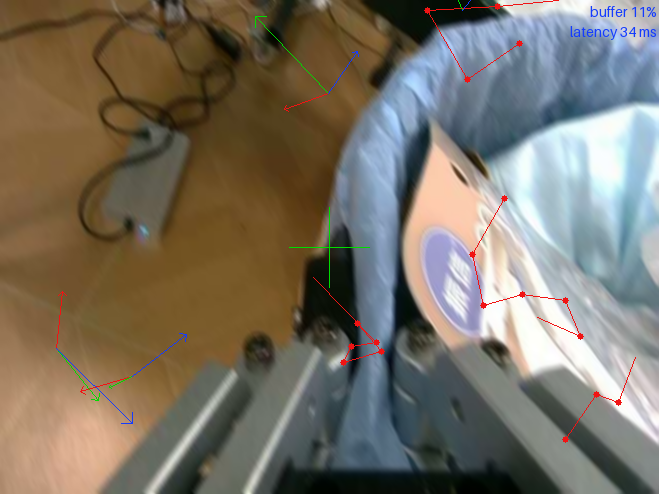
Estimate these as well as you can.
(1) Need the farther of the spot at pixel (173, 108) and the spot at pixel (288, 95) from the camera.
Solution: The spot at pixel (288, 95).
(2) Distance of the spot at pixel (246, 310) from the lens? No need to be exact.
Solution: ~88 cm.
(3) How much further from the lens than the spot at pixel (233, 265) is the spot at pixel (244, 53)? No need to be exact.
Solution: ~36 cm.
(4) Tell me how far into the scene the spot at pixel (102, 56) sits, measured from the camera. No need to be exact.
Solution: ~101 cm.
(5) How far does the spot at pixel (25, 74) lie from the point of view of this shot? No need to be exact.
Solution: ~89 cm.
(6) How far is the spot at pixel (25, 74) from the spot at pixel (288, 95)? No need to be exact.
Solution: ~78 cm.
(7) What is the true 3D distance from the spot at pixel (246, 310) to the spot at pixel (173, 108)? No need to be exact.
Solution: ~55 cm.
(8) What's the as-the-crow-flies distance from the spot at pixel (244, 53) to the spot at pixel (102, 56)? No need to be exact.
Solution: ~48 cm.
